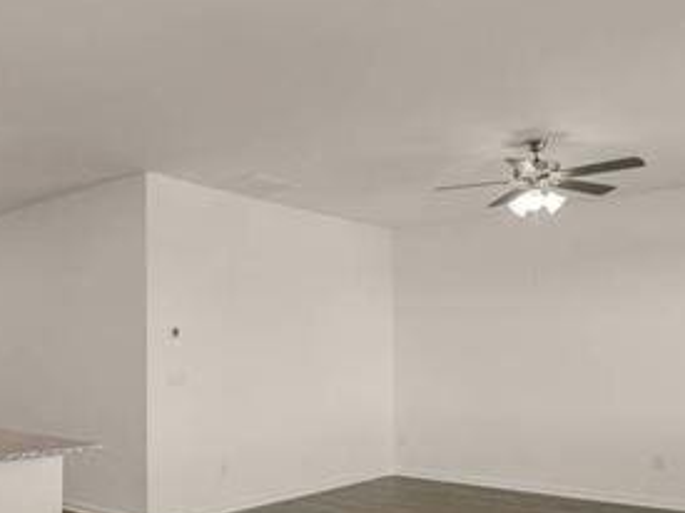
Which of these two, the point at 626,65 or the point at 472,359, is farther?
the point at 472,359

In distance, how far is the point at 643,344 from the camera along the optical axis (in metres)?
7.04

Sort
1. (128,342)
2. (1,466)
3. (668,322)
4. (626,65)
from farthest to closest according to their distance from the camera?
(668,322)
(128,342)
(626,65)
(1,466)

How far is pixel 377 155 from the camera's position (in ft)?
17.7

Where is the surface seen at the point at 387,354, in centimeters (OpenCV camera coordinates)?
(45, 110, 828)

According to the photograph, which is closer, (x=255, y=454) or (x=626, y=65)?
(x=626, y=65)

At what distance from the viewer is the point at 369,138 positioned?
4.98 meters

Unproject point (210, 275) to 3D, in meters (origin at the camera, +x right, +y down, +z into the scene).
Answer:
(-1.08, 0.15, 5.97)

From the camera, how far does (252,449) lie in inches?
244

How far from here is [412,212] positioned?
7506mm

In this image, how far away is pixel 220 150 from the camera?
5.04 m

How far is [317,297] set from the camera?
7.25 meters

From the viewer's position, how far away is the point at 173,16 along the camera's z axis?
10.1ft

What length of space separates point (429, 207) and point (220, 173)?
7.86 feet

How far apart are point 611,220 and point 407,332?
7.24ft

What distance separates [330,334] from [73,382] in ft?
8.79

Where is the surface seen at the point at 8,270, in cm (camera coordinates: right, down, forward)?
(-306, 10, 638)

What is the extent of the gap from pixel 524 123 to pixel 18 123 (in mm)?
2993

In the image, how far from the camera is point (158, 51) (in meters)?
3.40

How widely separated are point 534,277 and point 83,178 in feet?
14.4

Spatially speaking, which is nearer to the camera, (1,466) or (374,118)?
(1,466)

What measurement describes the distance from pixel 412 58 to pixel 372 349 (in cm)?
465

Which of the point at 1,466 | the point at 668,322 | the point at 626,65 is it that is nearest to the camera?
the point at 1,466
